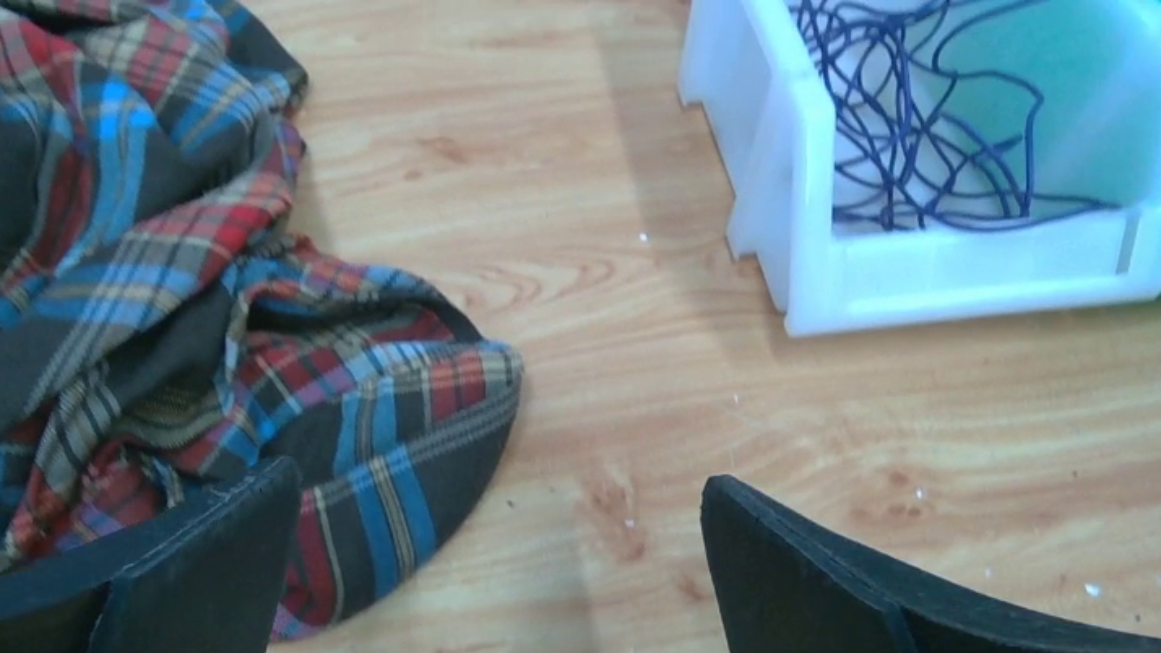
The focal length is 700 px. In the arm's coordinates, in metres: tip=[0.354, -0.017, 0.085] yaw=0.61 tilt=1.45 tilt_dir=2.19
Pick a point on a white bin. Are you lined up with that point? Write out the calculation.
White bin: at (858, 280)
Where the gripper would land if lowered straight down: (521, 592)
Error right in the picture ≈ 0.106 m
Error up in the picture ≈ 0.083 m
Picture right, in the arm's axes = (cos(yaw), sin(yaw)) = (cos(0.61), sin(0.61)) = (0.820, 0.573)
Picture up, in the arm's axes = (-sin(yaw), cos(yaw)) = (-0.573, 0.820)
Move = error right × picture right + error up × picture up = 0.106 × (0.820, 0.573) + 0.083 × (-0.573, 0.820) = (0.039, 0.129) m
Target = tip + move = (0.354, -0.017) + (0.039, 0.129) = (0.393, 0.112) m
Distance to move = √(0.039² + 0.129²) = 0.135 m
Lined up (within 0.02 m)? 0.135 ≥ 0.02, so no
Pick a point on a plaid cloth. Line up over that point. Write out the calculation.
Plaid cloth: at (88, 340)
Where the gripper would land if lowered straight down: (521, 592)
Error right in the picture ≈ -0.107 m
Error up in the picture ≈ 0.042 m
Picture right, in the arm's axes = (cos(yaw), sin(yaw)) = (cos(0.61), sin(0.61)) = (0.820, 0.573)
Picture up, in the arm's axes = (-sin(yaw), cos(yaw)) = (-0.573, 0.820)
Move = error right × picture right + error up × picture up = -0.107 × (0.820, 0.573) + 0.042 × (-0.573, 0.820) = (-0.112, -0.027) m
Target = tip + move = (0.354, -0.017) + (-0.112, -0.027) = (0.242, -0.044) m
Distance to move = √((-0.112)² + (-0.027)²) = 0.115 m
Lined up before moving (within 0.02 m)? 0.115 ≥ 0.02, so no
